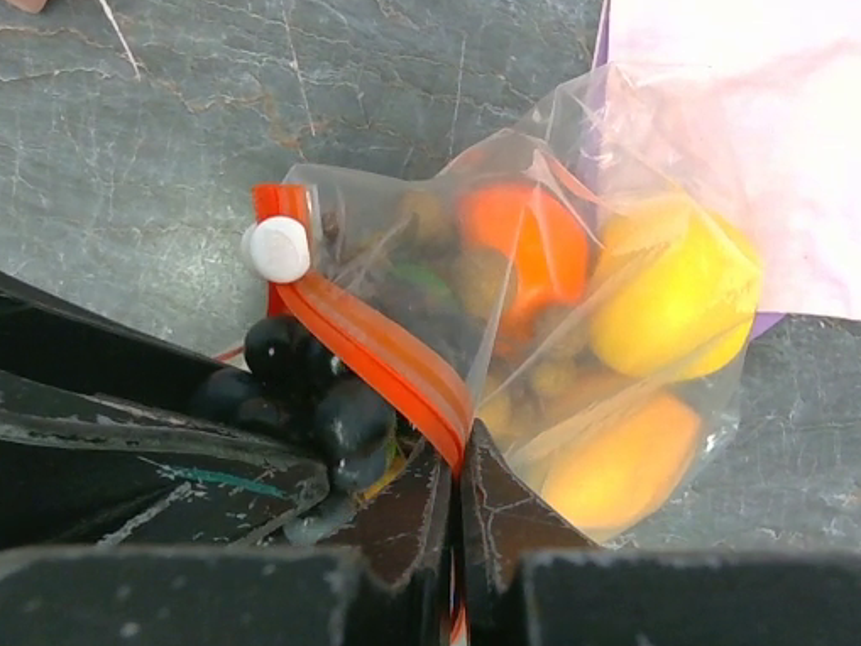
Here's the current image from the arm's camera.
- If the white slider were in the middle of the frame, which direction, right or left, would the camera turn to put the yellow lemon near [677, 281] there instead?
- right
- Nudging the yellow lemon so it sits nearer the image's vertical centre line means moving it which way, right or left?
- left
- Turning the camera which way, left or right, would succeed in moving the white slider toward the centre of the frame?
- left
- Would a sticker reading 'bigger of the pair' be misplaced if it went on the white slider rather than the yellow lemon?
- yes
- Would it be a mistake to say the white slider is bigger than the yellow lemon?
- yes
